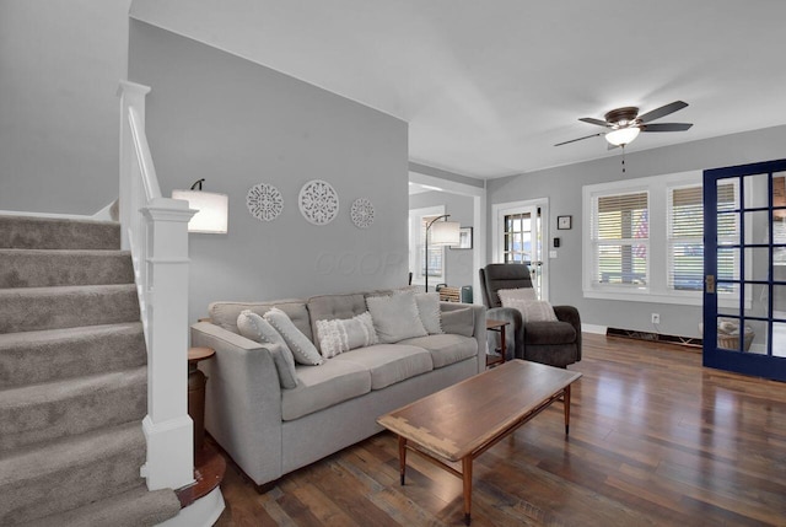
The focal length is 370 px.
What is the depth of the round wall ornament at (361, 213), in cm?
372.2
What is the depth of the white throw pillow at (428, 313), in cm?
333.0
